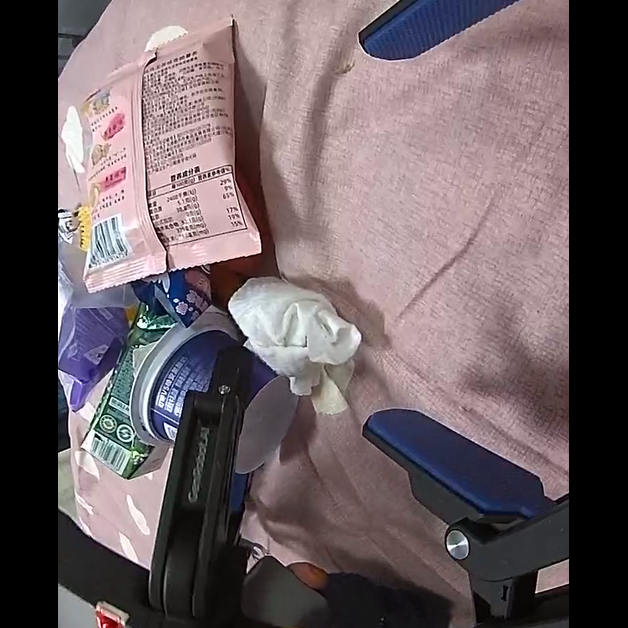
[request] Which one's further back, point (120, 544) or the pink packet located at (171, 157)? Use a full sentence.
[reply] Comparing the pink packet located at (171, 157) and point (120, 544), the more distant object is point (120, 544).
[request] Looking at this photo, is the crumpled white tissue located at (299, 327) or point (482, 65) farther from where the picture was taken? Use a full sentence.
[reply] Ranking the crumpled white tissue located at (299, 327) and point (482, 65) by depth, the farther comes out as the crumpled white tissue located at (299, 327).
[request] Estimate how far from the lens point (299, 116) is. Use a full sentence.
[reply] The camera is separated from point (299, 116) by 15.8 cm.
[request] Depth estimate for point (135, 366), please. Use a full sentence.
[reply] In camera coordinates, point (135, 366) has a depth of 23.0 cm.
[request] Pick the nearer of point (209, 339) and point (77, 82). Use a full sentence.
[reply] Of point (209, 339) and point (77, 82), nearest the camera position is point (209, 339).
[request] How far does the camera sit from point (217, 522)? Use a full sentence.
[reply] The distance between the lens and point (217, 522) is 13.0 cm.
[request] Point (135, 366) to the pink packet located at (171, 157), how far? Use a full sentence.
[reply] The segment joining point (135, 366) and the pink packet located at (171, 157) has a length of 12.1 cm.
